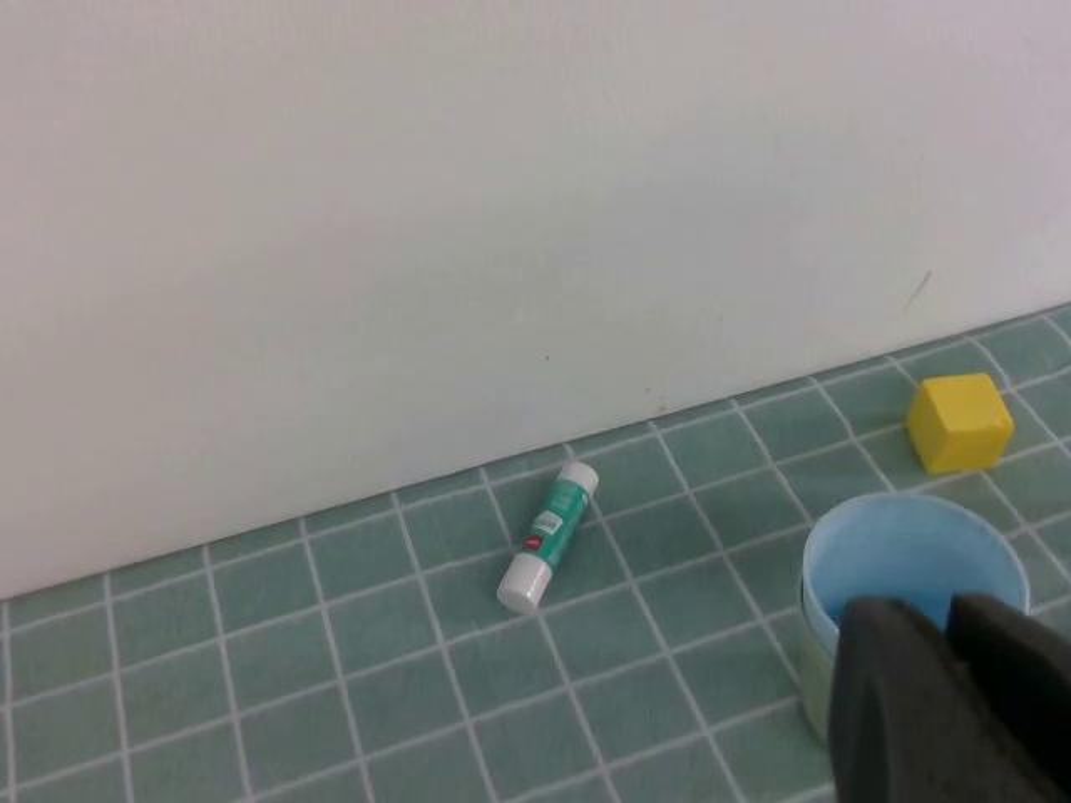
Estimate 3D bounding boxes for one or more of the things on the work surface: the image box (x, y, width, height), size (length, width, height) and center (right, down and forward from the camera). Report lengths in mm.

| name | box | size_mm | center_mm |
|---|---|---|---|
| green glue stick | [497, 462, 102, 152] | [83, 19, 20] | [8, 69, 501] |
| yellow block | [907, 373, 107, 100] | [38, 33, 39] | [213, 15, 521] |

